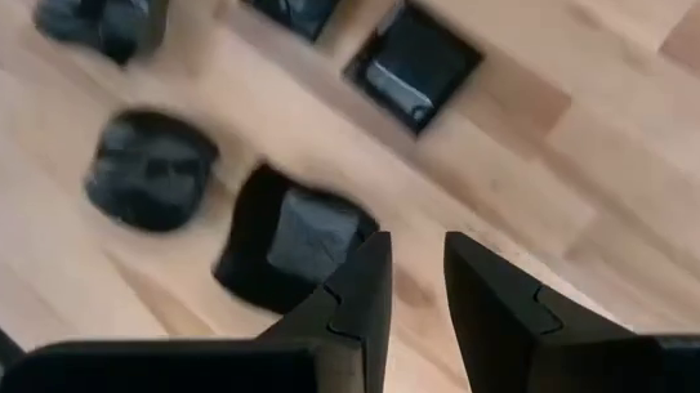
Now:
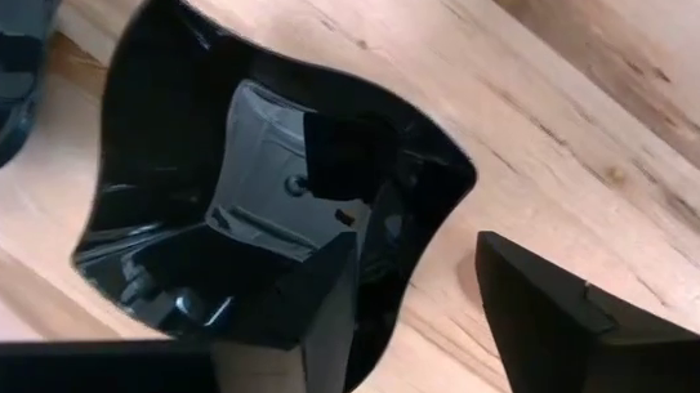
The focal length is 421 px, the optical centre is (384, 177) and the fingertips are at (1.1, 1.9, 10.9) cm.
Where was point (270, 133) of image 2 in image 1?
[298, 224]
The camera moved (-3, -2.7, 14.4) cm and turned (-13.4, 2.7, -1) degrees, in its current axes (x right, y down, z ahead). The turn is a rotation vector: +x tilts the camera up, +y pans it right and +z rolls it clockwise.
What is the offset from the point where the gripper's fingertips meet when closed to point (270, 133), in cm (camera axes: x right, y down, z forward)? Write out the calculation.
In image 1: (298, 224)
Lens distortion: small, but the point shifts too little to triangulate reliably
Estimated depth ~ 12.3 cm
Right of the camera = (x - centre x) * depth / focal length = (270 - 384) * 12.3 / 421 = -3.3 cm
Down from the camera = (y - centre y) * depth / focal length = (133 - 177) * 12.3 / 421 = -1.3 cm
Offset = (right, down, depth) - fingertips = (-3.3, -1.3, 12.3) - (1.1, 1.9, 10.9) = (-4.4, -3.2, 1.4) cm
Would closing now pinch that exact spot? no
